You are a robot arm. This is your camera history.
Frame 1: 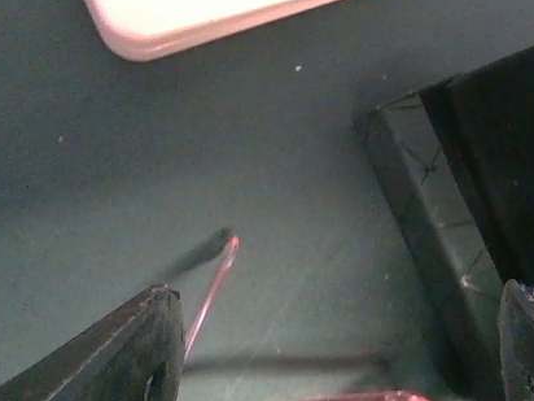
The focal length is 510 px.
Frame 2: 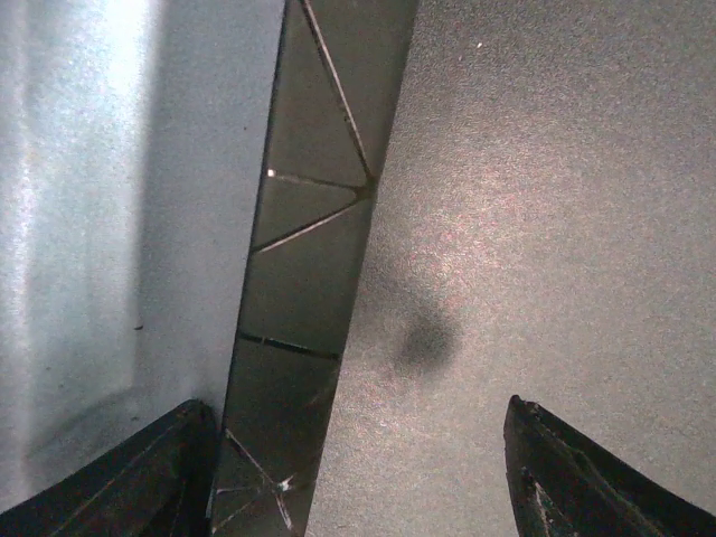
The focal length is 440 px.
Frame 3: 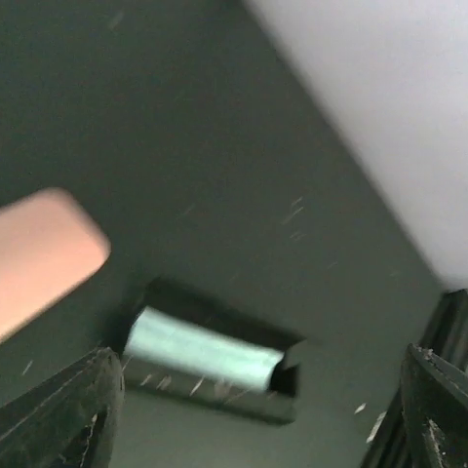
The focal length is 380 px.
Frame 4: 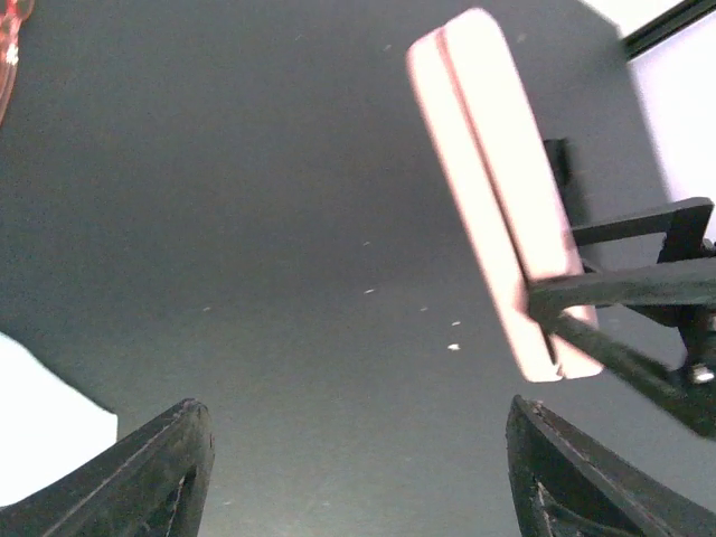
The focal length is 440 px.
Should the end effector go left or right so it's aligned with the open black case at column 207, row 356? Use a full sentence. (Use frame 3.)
In the photo, the open black case at column 207, row 356 is found to the left of the gripper.
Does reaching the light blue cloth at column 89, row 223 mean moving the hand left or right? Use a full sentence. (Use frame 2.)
With the gripper as reference, the light blue cloth at column 89, row 223 sits to the left.
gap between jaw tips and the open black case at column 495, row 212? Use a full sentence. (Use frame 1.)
The gap between the jaw tips and the open black case at column 495, row 212 is about 16.4 cm.
